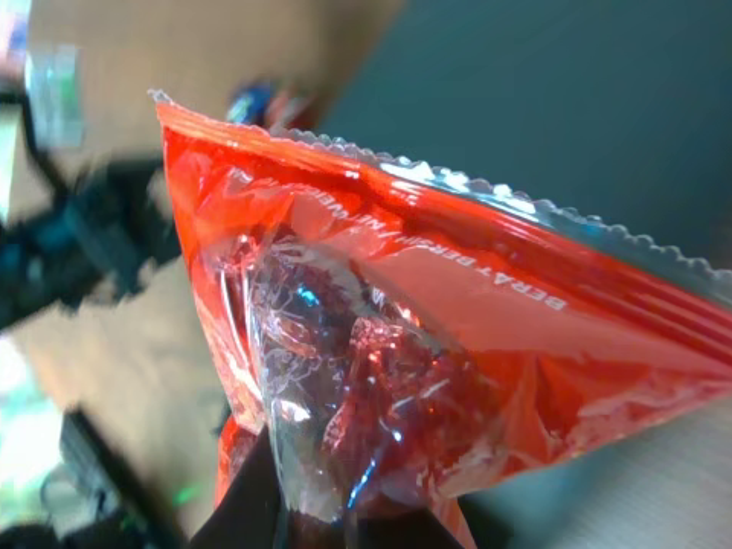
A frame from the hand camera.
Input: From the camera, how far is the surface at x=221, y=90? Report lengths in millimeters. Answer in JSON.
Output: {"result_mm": 430}
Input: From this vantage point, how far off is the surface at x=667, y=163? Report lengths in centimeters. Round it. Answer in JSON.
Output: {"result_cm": 23}
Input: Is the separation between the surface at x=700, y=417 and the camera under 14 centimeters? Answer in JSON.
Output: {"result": false}
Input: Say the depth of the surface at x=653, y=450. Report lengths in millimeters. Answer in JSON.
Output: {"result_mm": 256}
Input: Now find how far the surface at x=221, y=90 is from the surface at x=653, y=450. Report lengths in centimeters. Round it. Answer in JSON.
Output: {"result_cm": 41}
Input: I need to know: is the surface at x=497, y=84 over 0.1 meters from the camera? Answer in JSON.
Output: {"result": true}
